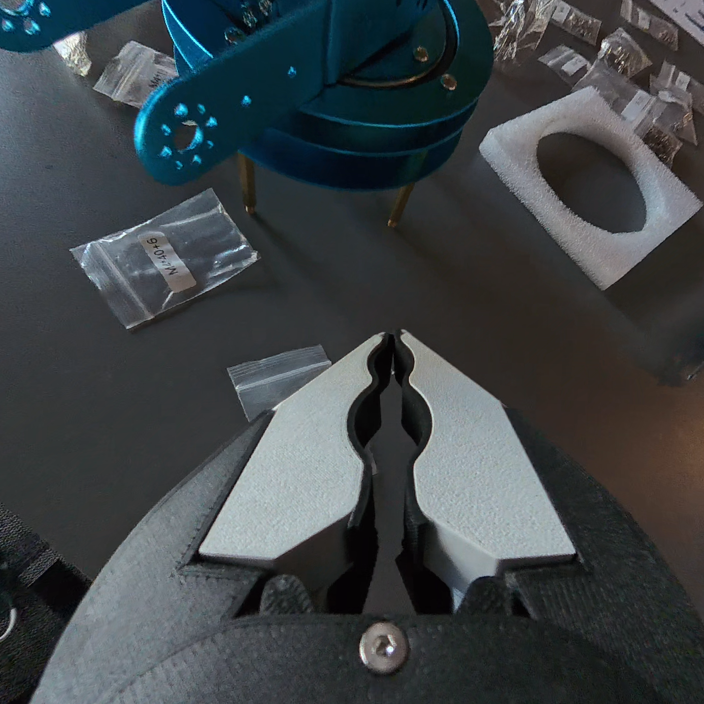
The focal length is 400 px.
Give the depth of the white foam block at (512,144) relative to the camera. I need it in centimetres. Return JSON.
Answer: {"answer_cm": 23.3}
Estimate how far from the lens the spot at pixel (683,404) is. I need it in centimetres. Return JSON.
Answer: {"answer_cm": 20.2}
How far does the dark table at (435,266) lie from the point of view of this shot, in centimetres? Return JSON.
Answer: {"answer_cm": 20.8}
Judging by depth only, is the spot at pixel (683,261) nearer to the viewer than the blue metal turntable assembly at (332,67)? Return JSON.
Answer: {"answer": false}
Is it the spot at pixel (697,594) or the spot at pixel (9,563) that's farther from the camera? Return JSON.
Answer: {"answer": "spot at pixel (9,563)"}
Distance of the dark table at (435,266) relative to the blue metal turntable assembly at (332,67), in centimetres? Return JSON.
Answer: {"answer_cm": 10.4}
Which one is closer to the lens, the spot at pixel (584,9) or the spot at pixel (49,18), in this image? Return JSON.
Answer: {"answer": "spot at pixel (49,18)"}
how far away is the spot at pixel (54,524) from the camera in this shot
I need it in centimetres. Return JSON.
Answer: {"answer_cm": 14.1}
